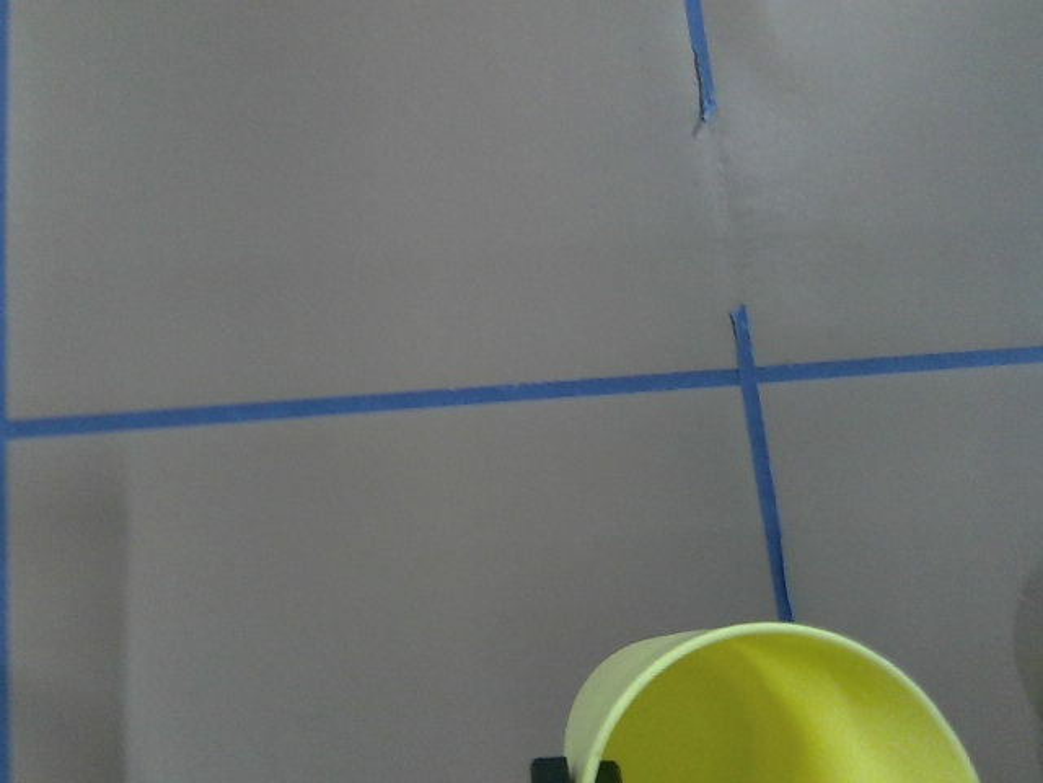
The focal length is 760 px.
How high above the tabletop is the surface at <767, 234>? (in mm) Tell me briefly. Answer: Measured up from the tabletop, the surface at <767, 234> is at 0 mm.
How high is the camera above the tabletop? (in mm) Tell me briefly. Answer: The lens's height over the tabletop is 394 mm.
